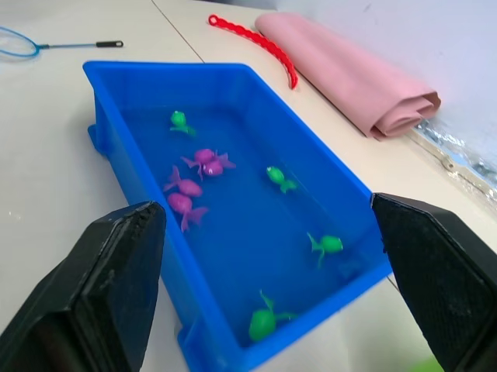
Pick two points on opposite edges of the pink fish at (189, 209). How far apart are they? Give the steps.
Actual size ~ 3.0 cm
Endpoints: (182, 195), (196, 223)
Size in pixels = sqrt((196 - 182)**2 + (223 - 195)**2) = 31 px
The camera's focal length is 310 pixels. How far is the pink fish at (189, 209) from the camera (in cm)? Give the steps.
Distance from the camera = focal length * actual size / size in pixels = 310 * 3.0 / 31 = 30.0 cm
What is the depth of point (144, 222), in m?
0.079
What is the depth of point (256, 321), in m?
0.227
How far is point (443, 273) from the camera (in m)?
0.065
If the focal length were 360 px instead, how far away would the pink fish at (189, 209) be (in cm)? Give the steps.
Distance from the camera = focal length * actual size / size in pixels = 360 * 3.0 / 31 = 34.8 cm
